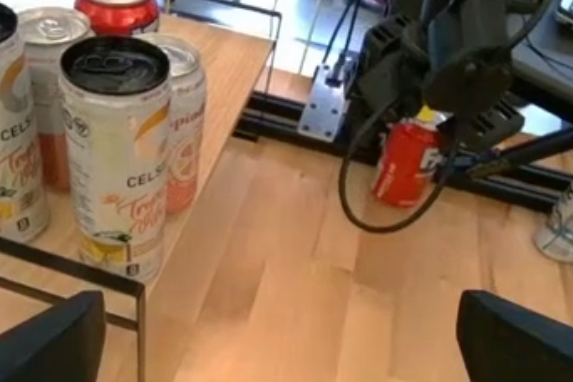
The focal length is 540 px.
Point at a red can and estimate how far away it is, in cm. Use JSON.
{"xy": [114, 0], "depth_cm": 38.3}
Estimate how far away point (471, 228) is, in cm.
65.7
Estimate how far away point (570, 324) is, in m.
0.575
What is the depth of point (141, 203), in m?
0.310
